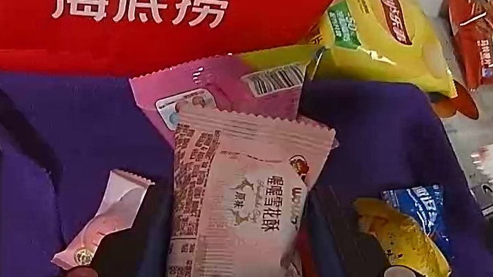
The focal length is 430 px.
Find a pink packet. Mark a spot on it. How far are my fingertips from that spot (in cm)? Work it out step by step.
Where the fingertips would meet: at (237, 199), depth ≈ 13.1 cm
Pink packet: at (263, 81), depth ≈ 22.9 cm
Forward = object depth - fingertip depth = 22.9 - 13.1 = 9.8 cm
Right of the fingertips ≈ 1.4 cm
Down from the fingertips ≈ -3.9 cm
Straight-line distance = sqrt(forward^2 + right^2 + down^2) = sqrt(9.8^2 + 1.4^2 + (-3.9)^2) = 10.6 cm
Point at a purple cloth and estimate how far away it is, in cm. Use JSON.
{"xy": [60, 134], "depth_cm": 23.7}
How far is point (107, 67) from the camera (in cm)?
24.5
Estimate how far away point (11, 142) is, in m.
0.21
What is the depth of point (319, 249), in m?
0.10
